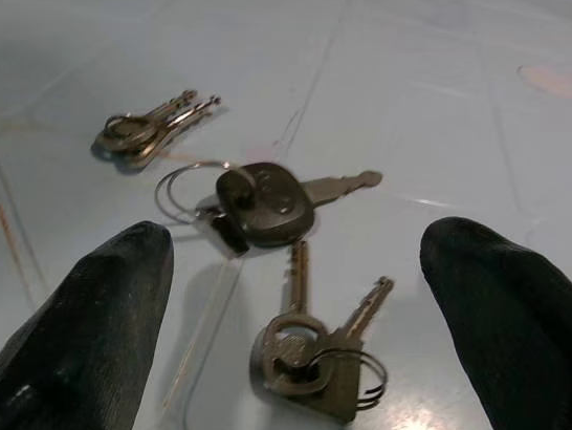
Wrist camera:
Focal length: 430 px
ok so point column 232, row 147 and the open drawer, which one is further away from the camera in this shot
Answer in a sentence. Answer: I can't tell, because I don't see any open drawer.
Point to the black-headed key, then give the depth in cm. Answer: column 262, row 202, 15 centimetres
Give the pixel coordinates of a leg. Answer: I can't answer that: there isn't a leg in the photo.
